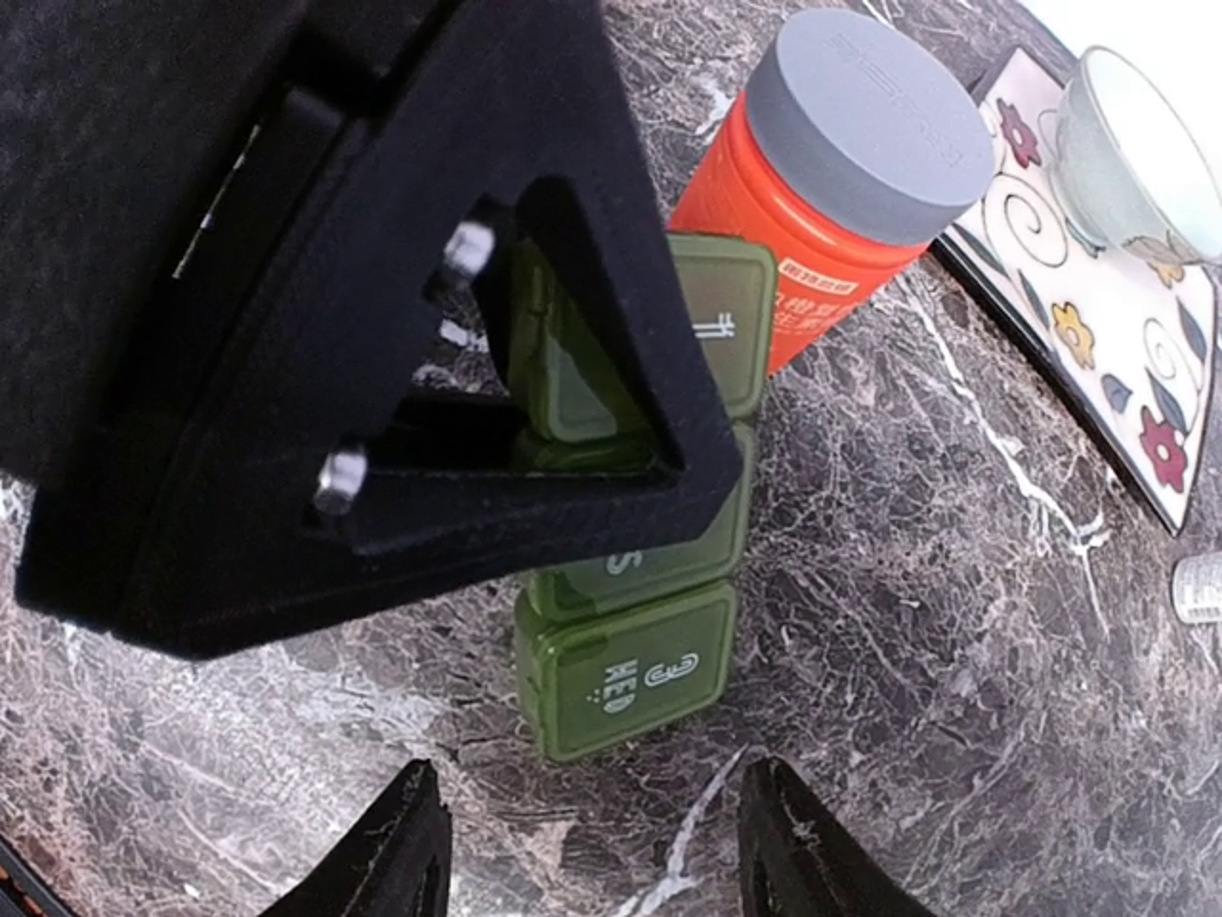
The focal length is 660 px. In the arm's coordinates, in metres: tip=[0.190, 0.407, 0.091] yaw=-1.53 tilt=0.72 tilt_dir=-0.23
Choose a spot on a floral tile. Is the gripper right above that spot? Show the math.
Floral tile: at (1117, 329)
Where the gripper would land: (576, 770)
Gap right in the image ≈ 0.279 m
Gap up in the image ≈ 0.148 m
Image right, in the arm's axes = (cos(yaw), sin(yaw)) = (cos(-1.53), sin(-1.53)) = (0.041, -0.999)
Image up, in the arm's axes = (-sin(yaw), cos(yaw)) = (0.999, 0.041)
Move = gap right * image right + gap up * image up = 0.279 * (0.041, -0.999) + 0.148 * (0.999, 0.041) = (0.159, -0.273) m
Goal = tip + move = (0.190, 0.407) + (0.159, -0.273) = (0.349, 0.134) m
Distance to move = sqrt(0.159^2 + (-0.273)^2) = 0.316 m
Lined up (within 0.02 m)? 0.316 >= 0.02, so no
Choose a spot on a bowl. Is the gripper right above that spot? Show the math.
Bowl: at (1135, 186)
Where the gripper would land: (576, 770)
Gap right in the image ≈ 0.231 m
Gap up in the image ≈ 0.182 m
Image right, in the arm's axes = (cos(yaw), sin(yaw)) = (cos(-1.53), sin(-1.53)) = (0.041, -0.999)
Image up, in the arm's axes = (-sin(yaw), cos(yaw)) = (0.999, 0.041)
Move = gap right * image right + gap up * image up = 0.231 * (0.041, -0.999) + 0.182 * (0.999, 0.041) = (0.191, -0.223) m
Goal = tip + move = (0.190, 0.407) + (0.191, -0.223) = (0.381, 0.184) m
Distance to move = sqrt(0.191^2 + (-0.223)^2) = 0.294 m
Lined up (within 0.02 m)? 0.294 >= 0.02, so no
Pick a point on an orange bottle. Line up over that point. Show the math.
Orange bottle: at (850, 151)
Where the gripper would land: (576, 770)
Gap right in the image ≈ 0.037 m
Gap up in the image ≈ 0.101 m
Image right, in the arm's axes = (cos(yaw), sin(yaw)) = (cos(-1.53), sin(-1.53)) = (0.041, -0.999)
Image up, in the arm's axes = (-sin(yaw), cos(yaw)) = (0.999, 0.041)
Move = gap right * image right + gap up * image up = 0.037 * (0.041, -0.999) + 0.101 * (0.999, 0.041) = (0.102, -0.033) m
Goal = tip + move = (0.190, 0.407) + (0.102, -0.033) = (0.292, 0.374) m
Distance to move = sqrt(0.102^2 + (-0.033)^2) = 0.107 m
Lined up before the move (within 0.02 m)? 0.107 >= 0.02, so no
